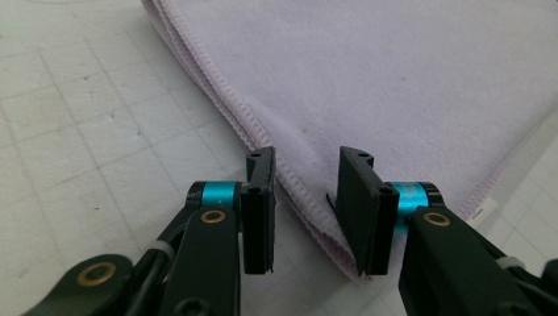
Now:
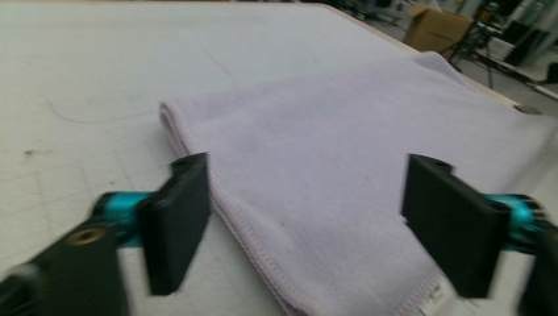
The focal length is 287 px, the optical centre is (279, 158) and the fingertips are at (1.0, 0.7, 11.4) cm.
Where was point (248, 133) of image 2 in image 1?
[256, 19]
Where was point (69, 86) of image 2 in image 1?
out of view
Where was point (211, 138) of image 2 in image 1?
[209, 24]
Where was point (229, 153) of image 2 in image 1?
[234, 42]
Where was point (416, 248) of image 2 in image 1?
[466, 159]
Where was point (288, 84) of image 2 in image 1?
out of view
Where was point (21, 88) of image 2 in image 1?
out of view
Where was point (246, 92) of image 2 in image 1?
out of view
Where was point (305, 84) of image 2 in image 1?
out of view
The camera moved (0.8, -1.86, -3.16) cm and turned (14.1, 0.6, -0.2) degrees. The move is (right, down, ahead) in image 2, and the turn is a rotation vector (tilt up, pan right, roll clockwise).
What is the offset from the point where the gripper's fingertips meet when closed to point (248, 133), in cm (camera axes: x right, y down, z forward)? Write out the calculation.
In image 1: (256, 19)
Lens distortion: small
Without the rotation = (256, 19) rotated by (-14.1, -0.6, 0.2) degrees = (255, 98)
Disparity in y = 98 - 133 = -35 px
Pixels from centre = 98 - 158 = -60 px
Depth = (focal length * move down - pixels from centre * move ahead) / disparity = (287 * (-1.86) - (-60) * (-3.16)) / (-35) = (-533.82 - 189.6) / (-35) = -723.42 / (-35) = 20.7 cm
Right of the camera = (x - centre x) * depth / focal length = (248 - 279) * 20.7 / 287 = -2.2 cm
Down from the camera = (y - centre y) * depth / focal length = (133 - 158) * 20.7 / 287 = -1.8 cm
Offset = (right, down, depth) - fingertips = (-2.2, -1.8, 20.7) - (1.0, 0.7, 11.4) = (-3.2, -2.5, 9.3) cm
Is that point where the fingertips would close? no
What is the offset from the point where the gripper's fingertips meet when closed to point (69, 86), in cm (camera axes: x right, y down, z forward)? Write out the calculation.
In image 1: out of view, so can't triangulate
Depth by eye: about 21.6 cm
Right of the camera: about -16.0 cm
Down from the camera: about -5.5 cm
Offset = (right, down, depth) - fingertips = (-16.0, -5.5, 21.6) - (1.0, 0.7, 11.4) = (-17.0, -6.2, 10.2) cm
Is that point where the fingertips would close? no
